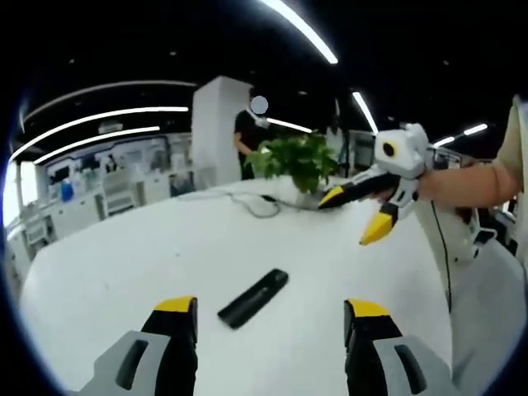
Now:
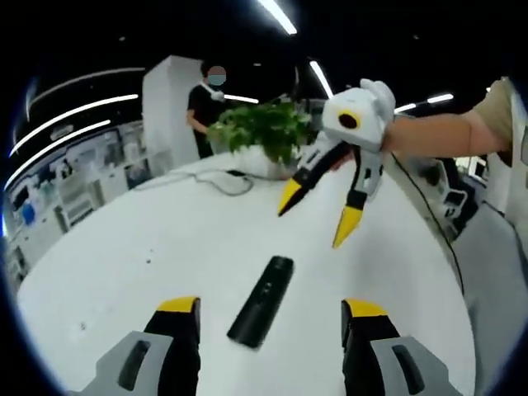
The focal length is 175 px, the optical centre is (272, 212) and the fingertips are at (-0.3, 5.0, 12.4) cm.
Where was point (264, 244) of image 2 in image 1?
[273, 259]
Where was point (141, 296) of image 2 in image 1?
[155, 286]
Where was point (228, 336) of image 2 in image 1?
[220, 314]
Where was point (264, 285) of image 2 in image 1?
[261, 288]
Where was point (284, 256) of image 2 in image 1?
[283, 271]
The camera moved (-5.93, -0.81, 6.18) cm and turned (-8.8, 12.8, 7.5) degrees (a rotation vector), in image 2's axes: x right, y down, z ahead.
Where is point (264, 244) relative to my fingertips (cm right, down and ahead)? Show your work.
Match in image 1: (273, 259)
Lens distortion: small
With the camera's turn undone = (273, 259) rotated by (8.8, -12.8, -7.5) degrees = (238, 234)
Disparity in x = 238 - 264 = -26 px
Pixels from centre = 238 - 272 = -34 px
Depth = (focal length · move right - pixels from centre · move ahead) / disparity = (175 · (-5.93) - (-34) · 6.18) / (-26) = (-1037.75 - (-210.12)) / (-26) = -827.63 / (-26) = 31.8 cm
Right of the camera = (x - centre x) · depth / focal length = (264 - 272) · 31.8 / 175 = -1.5 cm
Down from the camera = (y - centre y) · depth / focal length = (244 - 212) · 31.8 / 175 = 5.8 cm
From the fingertips = (right, down, depth) - fingertips = (-1.5, 5.8, 31.8) - (-0.3, 5.0, 12.4) = (-1.2, 0.8, 19.4) cm
Would the fingertips close on that exact spot? no
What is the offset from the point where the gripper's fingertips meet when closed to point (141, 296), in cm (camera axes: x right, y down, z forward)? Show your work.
Match in image 1: (155, 286)
Lens distortion: too large to triangulate
Depth ≈ 19.3 cm
Right of the camera ≈ -20.7 cm
Down from the camera ≈ 13.2 cm
From the fingertips = (right, down, depth) - fingertips = (-20.7, 13.2, 19.3) - (-0.3, 5.0, 12.4) = (-20.4, 8.2, 6.9) cm
Would the fingertips close on that exact spot? no
